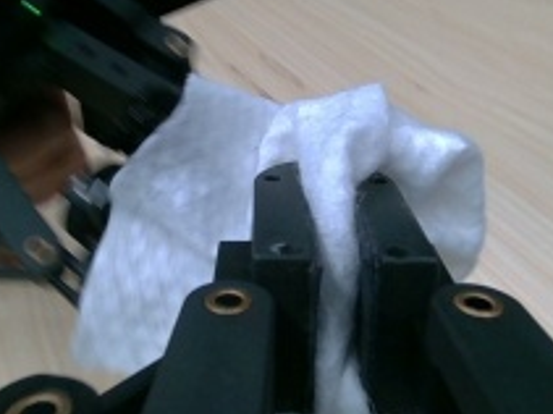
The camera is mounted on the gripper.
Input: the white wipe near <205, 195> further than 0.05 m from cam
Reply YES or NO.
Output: YES
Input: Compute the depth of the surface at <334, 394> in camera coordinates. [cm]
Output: About 8.2 cm.
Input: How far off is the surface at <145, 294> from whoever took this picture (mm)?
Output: It's about 108 mm away.
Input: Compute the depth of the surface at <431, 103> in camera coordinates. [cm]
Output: Somewhere near 35.4 cm.
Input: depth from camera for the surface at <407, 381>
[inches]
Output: Estimated at 3.1 in.
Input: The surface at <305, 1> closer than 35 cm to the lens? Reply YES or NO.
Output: NO
